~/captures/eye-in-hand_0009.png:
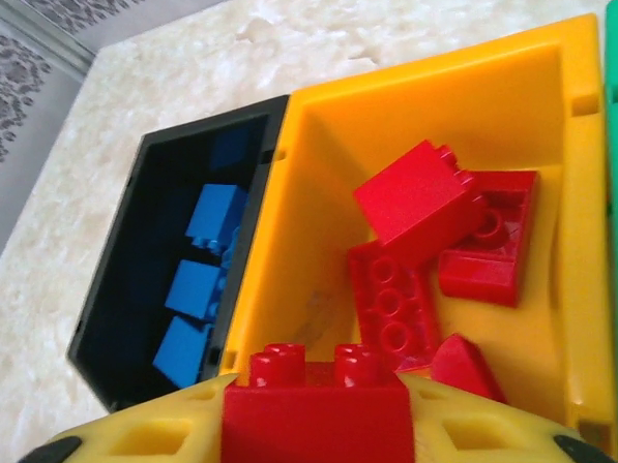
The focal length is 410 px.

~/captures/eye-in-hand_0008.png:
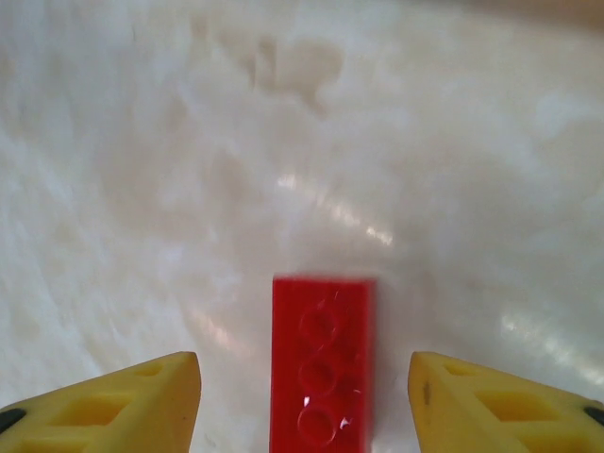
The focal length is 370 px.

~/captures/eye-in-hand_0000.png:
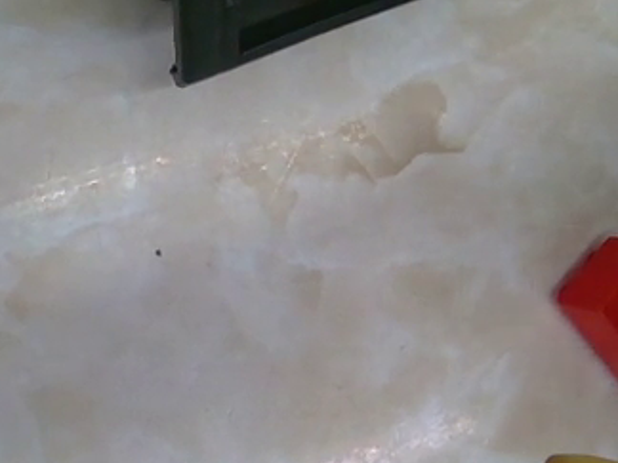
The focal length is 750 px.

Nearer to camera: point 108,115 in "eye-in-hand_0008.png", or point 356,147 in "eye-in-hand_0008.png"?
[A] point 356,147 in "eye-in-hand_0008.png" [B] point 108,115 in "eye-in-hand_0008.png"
A

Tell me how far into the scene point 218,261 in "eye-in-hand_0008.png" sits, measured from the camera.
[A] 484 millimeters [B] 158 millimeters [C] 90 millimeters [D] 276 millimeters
B

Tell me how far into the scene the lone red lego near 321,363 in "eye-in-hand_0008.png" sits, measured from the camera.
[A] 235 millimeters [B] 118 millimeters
B

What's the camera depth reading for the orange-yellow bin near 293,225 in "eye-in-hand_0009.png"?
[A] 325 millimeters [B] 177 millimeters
B

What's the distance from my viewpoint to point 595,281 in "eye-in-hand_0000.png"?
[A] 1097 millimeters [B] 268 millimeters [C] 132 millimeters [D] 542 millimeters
B

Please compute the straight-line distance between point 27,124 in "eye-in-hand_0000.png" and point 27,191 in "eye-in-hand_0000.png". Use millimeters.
18 millimeters

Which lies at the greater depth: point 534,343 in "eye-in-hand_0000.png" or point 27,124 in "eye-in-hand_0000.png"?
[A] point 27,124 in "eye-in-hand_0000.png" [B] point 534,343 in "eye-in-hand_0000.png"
B

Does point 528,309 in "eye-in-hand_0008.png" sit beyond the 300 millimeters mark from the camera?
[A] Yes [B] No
B

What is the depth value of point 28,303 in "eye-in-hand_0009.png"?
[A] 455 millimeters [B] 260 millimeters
A

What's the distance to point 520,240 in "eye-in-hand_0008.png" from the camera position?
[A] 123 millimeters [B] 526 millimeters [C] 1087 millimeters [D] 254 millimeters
A

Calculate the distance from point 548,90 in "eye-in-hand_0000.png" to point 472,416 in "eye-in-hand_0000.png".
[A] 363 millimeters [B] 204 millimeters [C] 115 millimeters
C

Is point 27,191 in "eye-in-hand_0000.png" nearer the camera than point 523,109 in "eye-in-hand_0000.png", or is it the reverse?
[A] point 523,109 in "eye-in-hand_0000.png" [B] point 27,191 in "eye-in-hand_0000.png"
B

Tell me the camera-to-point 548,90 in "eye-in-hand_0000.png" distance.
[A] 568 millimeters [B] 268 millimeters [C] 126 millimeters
B

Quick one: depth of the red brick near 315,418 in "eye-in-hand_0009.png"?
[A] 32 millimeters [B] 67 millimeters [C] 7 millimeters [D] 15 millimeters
B

